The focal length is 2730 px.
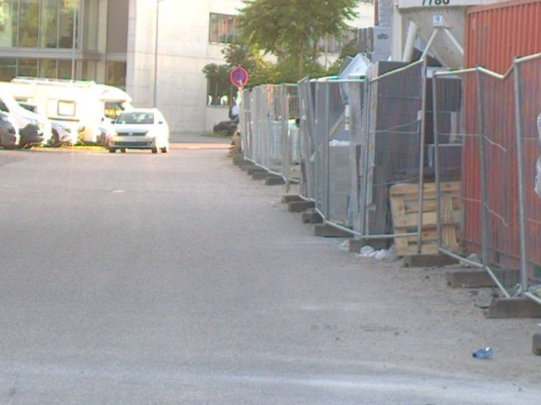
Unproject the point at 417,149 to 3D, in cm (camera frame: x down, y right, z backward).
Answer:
(-60, 167, -3107)

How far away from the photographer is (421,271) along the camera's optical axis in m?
27.1

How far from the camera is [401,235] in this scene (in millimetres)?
30320

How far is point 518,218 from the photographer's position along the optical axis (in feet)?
76.6

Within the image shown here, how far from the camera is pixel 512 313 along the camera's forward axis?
20934mm

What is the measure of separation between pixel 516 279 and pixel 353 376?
741 cm

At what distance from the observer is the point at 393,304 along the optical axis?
2253cm

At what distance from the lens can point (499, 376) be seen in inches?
652

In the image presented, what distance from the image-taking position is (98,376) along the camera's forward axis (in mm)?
16198

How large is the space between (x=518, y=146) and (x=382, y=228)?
28.2 feet

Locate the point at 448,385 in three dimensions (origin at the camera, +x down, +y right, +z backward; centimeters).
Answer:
(106, 104, -1600)

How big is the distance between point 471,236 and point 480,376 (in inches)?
534

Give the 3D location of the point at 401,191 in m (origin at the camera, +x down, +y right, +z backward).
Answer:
(-0.12, 1.46, -30.72)

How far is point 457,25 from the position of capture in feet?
107

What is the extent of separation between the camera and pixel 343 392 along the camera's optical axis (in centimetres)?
1548
